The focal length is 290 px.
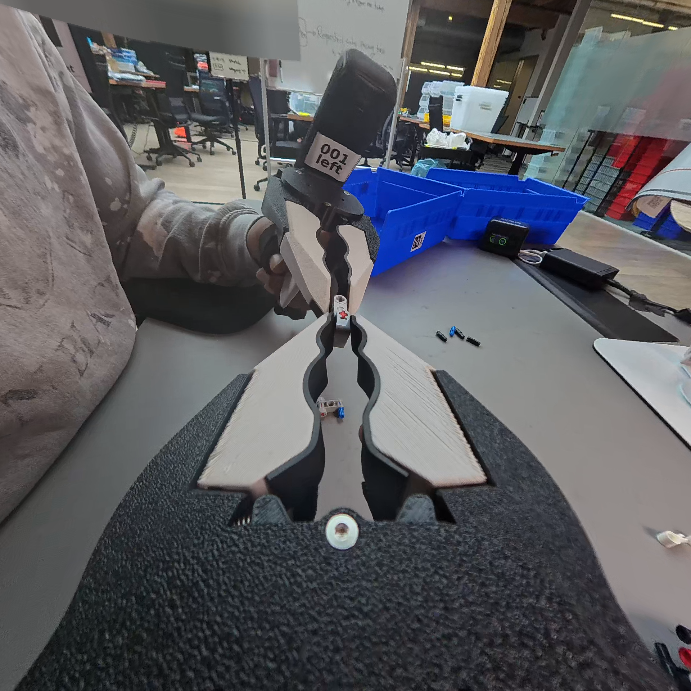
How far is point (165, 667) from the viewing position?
38 millimetres

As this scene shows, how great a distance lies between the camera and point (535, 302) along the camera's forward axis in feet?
1.460

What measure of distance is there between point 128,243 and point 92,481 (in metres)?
0.252

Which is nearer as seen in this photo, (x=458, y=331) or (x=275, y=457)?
(x=275, y=457)

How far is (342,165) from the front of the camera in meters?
0.243

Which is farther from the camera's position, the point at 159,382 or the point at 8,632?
the point at 159,382

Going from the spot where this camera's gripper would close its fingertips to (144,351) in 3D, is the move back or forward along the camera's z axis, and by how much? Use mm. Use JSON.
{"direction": "forward", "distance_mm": 134}

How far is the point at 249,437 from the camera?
74mm

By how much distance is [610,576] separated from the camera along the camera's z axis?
0.585ft

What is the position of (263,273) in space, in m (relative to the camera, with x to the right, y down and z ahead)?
(-0.073, -0.064, 0.258)

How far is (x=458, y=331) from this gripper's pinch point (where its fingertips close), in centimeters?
24.8

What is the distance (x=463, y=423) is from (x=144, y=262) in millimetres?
380

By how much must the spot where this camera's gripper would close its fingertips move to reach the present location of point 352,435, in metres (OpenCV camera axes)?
(0.006, 0.088, 0.084)

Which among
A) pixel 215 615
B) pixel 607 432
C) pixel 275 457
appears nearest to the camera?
pixel 215 615

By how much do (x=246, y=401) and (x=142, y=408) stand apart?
20.8 cm

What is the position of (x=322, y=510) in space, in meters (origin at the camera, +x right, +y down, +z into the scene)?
(-0.015, 0.109, 0.191)

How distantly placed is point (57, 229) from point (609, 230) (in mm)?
5071

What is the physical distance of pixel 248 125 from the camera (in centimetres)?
492.9

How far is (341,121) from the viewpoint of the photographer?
0.210 metres

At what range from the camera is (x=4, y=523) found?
0.169 m

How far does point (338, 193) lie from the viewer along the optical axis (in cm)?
24.5

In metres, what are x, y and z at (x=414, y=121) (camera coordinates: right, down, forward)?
(0.994, -3.214, 4.159)

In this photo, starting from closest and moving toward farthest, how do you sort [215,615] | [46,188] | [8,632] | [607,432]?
1. [215,615]
2. [8,632]
3. [46,188]
4. [607,432]

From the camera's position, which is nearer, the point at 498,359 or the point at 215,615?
the point at 215,615

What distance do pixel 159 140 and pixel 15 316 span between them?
4.913 m

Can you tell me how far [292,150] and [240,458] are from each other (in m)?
3.389

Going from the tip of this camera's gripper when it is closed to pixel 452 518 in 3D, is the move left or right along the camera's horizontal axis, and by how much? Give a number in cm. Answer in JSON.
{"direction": "right", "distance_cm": 2.1}
